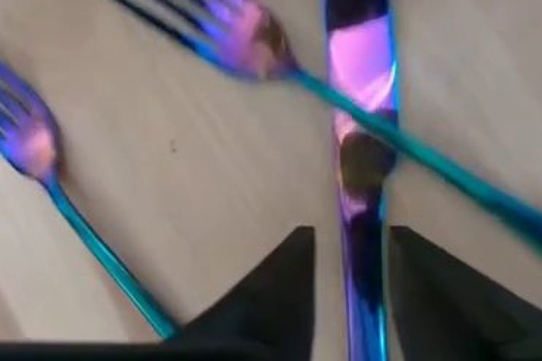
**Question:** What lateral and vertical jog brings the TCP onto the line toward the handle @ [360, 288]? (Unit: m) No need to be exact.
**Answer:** 0.00 meters right; 0.03 meters down

